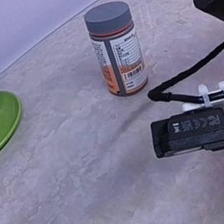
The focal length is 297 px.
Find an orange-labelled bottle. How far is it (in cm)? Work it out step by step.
Location: (116, 50)
Opposite edges: (95, 55), (139, 43)
Size in pixels = √((139 − 95)² + (55 − 43)²) = 46 px
Physical size ≈ 5.2 cm
Depth = focal length × physical size / size in pixels = 297 × 5.2 / 46 = 33.6 cm
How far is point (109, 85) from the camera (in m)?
0.363
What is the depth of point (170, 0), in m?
0.531
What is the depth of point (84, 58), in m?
0.452
